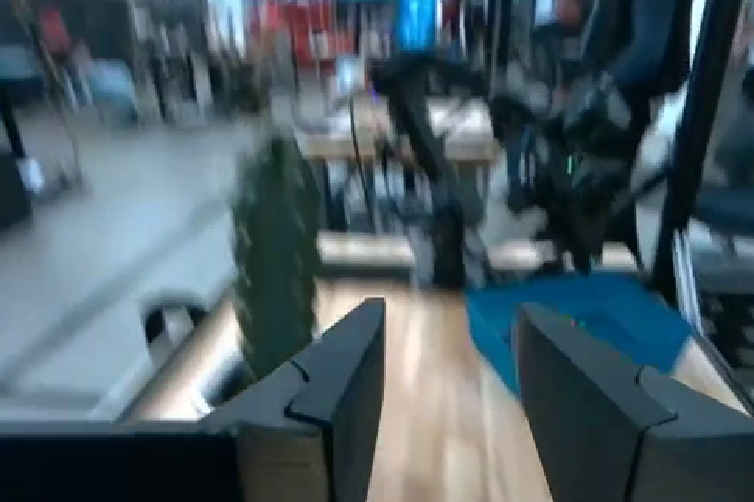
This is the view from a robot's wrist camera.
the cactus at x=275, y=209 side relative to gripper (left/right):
left
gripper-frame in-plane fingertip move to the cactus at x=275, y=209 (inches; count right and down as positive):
[-4.1, 1.7]
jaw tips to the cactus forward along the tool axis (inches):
9.2
